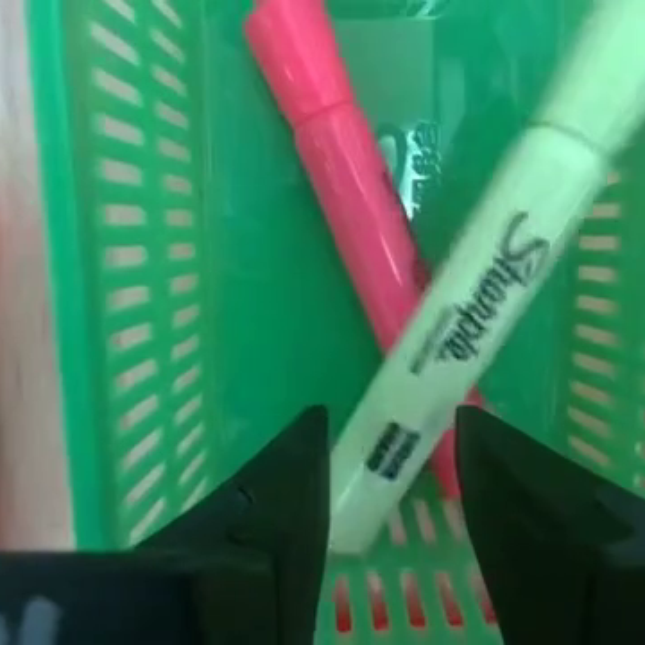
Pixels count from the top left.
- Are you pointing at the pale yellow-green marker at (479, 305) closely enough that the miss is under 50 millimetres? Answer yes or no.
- yes
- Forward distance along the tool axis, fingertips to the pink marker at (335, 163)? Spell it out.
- thirty-four millimetres
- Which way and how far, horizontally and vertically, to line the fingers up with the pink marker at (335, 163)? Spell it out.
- eleven millimetres to the left; forty-four millimetres up
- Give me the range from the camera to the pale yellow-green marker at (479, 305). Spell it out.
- one hundred one millimetres
